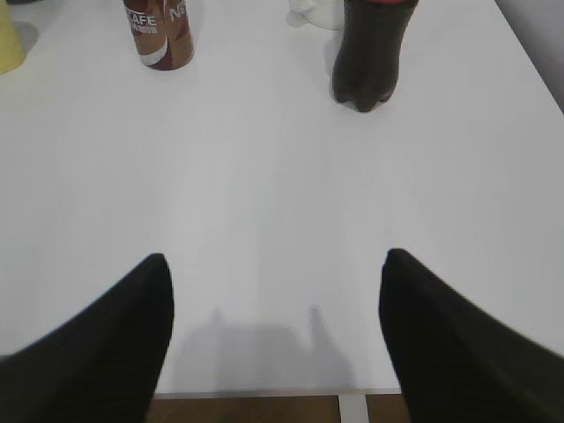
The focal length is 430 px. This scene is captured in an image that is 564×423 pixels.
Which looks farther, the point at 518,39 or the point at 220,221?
the point at 518,39

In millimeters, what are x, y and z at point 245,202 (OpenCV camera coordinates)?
(-31, 5, 345)

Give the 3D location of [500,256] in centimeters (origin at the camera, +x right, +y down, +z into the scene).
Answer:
(15.9, 4.5, 32.0)

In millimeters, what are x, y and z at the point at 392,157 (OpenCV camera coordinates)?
(94, -33, 375)

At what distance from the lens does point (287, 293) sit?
30.1cm

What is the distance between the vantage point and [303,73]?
44.0 centimetres

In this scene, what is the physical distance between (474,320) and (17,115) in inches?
17.02

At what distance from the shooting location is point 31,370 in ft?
0.22

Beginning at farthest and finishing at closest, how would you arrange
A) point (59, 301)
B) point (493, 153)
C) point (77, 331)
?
point (493, 153) > point (59, 301) > point (77, 331)

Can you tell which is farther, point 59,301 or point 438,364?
point 59,301

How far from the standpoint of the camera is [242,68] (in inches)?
17.46

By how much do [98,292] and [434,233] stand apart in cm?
24.8

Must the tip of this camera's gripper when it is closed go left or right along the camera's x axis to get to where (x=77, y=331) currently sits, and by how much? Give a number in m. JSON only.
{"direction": "left", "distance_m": 0.037}

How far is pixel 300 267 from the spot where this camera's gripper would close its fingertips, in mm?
194

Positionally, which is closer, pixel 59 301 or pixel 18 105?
pixel 59 301

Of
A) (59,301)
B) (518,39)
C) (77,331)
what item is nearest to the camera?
(77,331)

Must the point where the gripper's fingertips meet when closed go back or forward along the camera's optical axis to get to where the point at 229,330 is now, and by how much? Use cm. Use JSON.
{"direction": "forward", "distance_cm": 16.5}

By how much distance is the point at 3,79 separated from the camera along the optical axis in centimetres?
42.7

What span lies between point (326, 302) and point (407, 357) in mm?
198

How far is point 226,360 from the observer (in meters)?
0.27

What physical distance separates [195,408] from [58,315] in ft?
0.36

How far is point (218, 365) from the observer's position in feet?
0.89

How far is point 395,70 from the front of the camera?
1.240 feet

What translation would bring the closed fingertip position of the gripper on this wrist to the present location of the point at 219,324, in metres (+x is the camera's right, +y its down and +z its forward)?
(-0.041, 0.060, 0.166)

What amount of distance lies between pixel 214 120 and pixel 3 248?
7.66 inches

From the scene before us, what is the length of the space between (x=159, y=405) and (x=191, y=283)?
7.8 centimetres

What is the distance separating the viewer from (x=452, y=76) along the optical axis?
0.44 metres
